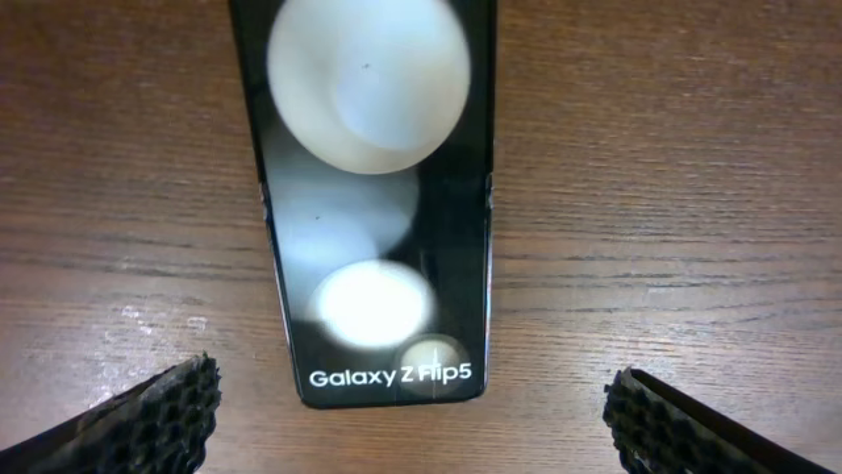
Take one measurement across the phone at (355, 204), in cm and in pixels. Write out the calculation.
Actual size: about 7.1 cm
Endpoints: (263, 204), (491, 204)
Size in pixels = 491 - 263 = 228 px
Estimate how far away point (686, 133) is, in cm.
13.6
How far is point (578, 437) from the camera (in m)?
0.179
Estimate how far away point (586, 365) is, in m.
0.166
